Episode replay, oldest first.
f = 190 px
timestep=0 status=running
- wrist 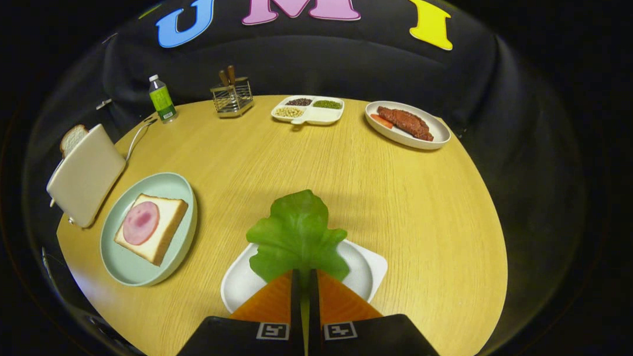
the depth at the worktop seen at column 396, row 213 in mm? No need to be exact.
about 233 millimetres
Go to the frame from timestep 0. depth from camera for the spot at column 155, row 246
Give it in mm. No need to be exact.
about 159 millimetres
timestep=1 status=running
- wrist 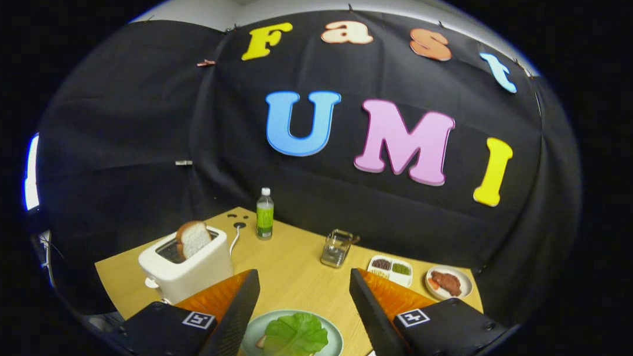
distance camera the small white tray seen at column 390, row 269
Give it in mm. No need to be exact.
about 509 millimetres
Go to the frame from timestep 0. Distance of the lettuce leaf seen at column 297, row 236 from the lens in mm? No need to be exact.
about 159 millimetres
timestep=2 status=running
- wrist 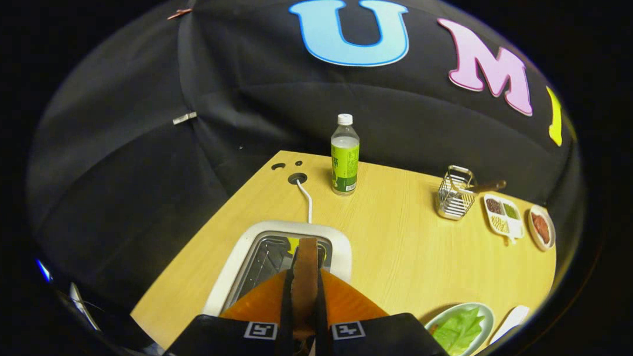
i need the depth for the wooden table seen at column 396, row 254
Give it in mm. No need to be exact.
about 306 millimetres
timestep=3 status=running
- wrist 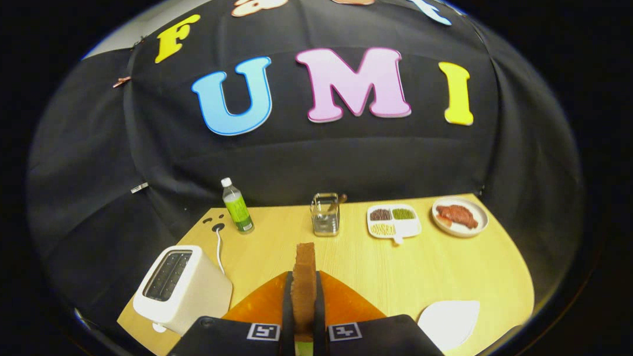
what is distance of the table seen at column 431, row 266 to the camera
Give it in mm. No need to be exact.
about 351 millimetres
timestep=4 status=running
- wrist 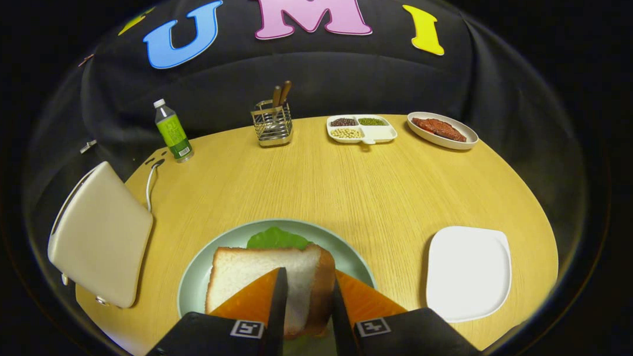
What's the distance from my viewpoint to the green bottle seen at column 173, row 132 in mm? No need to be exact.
about 379 millimetres
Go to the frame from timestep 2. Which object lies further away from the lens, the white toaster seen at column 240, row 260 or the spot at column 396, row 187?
the spot at column 396, row 187
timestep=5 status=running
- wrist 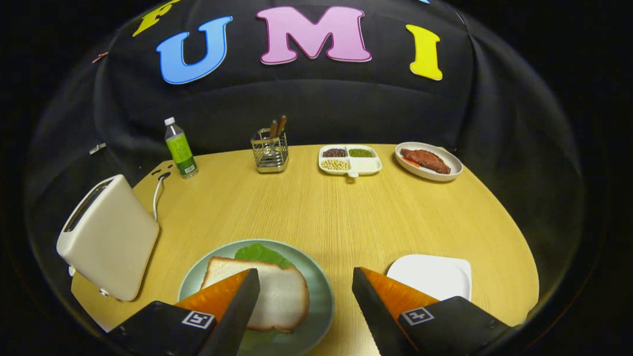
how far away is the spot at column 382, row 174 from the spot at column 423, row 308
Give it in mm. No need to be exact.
about 413 millimetres
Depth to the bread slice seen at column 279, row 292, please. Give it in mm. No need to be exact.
about 178 millimetres
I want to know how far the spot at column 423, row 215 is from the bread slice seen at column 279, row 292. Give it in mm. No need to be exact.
about 294 millimetres
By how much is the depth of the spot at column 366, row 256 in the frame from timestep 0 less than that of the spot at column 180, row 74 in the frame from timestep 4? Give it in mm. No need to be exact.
247 millimetres
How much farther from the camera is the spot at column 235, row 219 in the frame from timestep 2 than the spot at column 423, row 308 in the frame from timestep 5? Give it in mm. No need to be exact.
342 millimetres
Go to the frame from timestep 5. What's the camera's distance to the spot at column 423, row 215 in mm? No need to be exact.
about 320 millimetres
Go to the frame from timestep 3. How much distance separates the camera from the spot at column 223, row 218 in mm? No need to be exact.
about 678 millimetres
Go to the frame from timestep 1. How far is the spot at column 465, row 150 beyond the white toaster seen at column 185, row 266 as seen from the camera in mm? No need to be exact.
about 319 millimetres
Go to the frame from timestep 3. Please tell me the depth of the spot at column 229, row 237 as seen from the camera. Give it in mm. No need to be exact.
about 556 millimetres
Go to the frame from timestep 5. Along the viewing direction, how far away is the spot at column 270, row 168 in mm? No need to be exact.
about 464 millimetres
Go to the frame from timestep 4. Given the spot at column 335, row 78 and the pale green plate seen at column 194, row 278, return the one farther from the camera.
the spot at column 335, row 78
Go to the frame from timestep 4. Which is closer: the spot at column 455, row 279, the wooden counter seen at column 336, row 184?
the spot at column 455, row 279
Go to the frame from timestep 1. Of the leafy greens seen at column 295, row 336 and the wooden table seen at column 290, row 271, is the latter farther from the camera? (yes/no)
yes
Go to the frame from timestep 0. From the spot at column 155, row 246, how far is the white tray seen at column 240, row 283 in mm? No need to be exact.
about 125 millimetres
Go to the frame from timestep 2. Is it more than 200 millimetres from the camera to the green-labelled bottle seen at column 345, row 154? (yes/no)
yes
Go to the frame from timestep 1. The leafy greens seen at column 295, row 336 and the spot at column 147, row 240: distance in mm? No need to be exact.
about 893 millimetres
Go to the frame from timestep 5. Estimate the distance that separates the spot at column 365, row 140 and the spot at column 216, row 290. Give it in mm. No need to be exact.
about 671 millimetres
